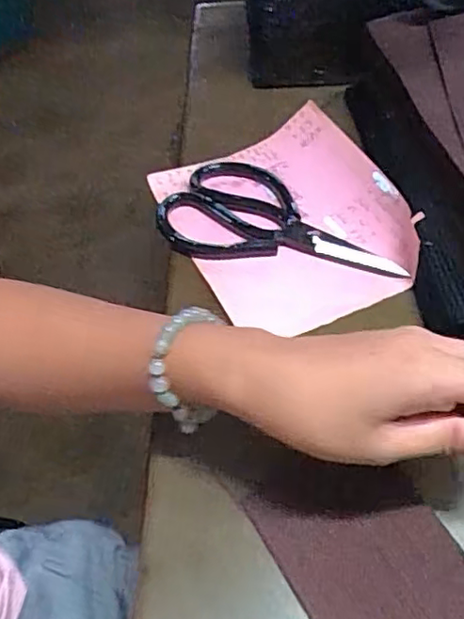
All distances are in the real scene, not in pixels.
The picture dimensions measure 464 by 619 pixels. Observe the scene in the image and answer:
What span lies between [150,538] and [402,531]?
0.422ft

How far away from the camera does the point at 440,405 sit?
25.8 centimetres

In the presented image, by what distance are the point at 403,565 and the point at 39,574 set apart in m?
0.244

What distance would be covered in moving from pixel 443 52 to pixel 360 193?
0.130 meters

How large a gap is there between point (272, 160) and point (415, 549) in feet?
1.088

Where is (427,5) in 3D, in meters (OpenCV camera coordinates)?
(0.162, -0.252, 0.487)

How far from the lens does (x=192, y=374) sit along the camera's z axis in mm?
290

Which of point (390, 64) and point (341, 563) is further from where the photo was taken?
point (390, 64)

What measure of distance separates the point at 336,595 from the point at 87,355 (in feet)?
0.559

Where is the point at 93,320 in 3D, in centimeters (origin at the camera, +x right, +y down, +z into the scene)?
(-7.2, 0.5, 33.1)

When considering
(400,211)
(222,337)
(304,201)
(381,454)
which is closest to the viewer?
(381,454)

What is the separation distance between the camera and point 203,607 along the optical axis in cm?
30.0

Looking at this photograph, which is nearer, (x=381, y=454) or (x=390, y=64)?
(x=381, y=454)

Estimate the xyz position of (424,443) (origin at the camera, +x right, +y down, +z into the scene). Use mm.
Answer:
(85, 59, 265)

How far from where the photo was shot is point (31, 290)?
0.367m

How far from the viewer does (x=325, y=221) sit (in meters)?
0.461

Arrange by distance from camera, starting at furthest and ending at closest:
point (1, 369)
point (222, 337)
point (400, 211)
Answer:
point (400, 211) > point (1, 369) > point (222, 337)

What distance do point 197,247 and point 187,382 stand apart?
6.63 inches

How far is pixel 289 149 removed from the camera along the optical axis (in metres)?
0.516

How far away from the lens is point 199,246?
1.448 feet

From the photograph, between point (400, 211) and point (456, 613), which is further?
point (400, 211)

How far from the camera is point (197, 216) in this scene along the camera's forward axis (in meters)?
0.478

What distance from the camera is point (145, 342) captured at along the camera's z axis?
11.94 inches
